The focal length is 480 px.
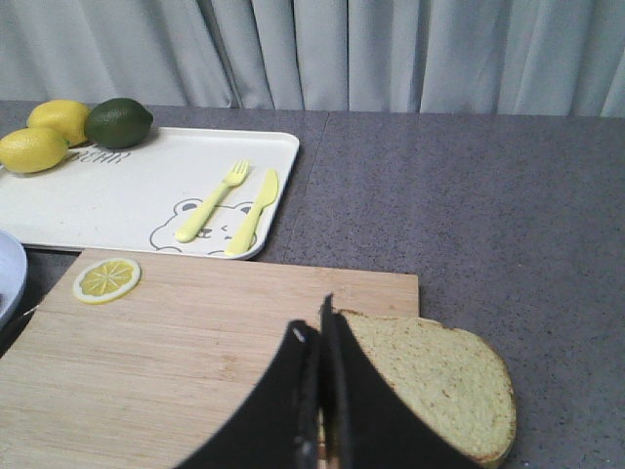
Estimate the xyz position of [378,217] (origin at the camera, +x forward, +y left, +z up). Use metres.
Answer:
(0.532, -0.077, 0.007)

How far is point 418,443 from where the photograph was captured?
0.066m

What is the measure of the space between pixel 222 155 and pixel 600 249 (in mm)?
452

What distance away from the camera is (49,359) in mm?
380

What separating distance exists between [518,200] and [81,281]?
1.518ft

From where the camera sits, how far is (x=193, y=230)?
20.08 inches

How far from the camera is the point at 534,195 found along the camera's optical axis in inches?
21.78

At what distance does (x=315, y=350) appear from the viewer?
0.096 metres

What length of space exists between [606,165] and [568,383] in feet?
1.144

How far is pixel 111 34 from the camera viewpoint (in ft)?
2.450

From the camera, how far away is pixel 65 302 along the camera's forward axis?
42.5cm

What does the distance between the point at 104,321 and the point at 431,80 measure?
0.533 m

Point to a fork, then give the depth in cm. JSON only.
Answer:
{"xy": [211, 201], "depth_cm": 54.9}

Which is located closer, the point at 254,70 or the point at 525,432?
the point at 525,432

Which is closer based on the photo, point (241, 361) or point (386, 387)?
point (386, 387)

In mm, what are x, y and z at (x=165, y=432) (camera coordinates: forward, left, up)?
(328, 97, -141)

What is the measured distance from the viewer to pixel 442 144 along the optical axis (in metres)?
0.657
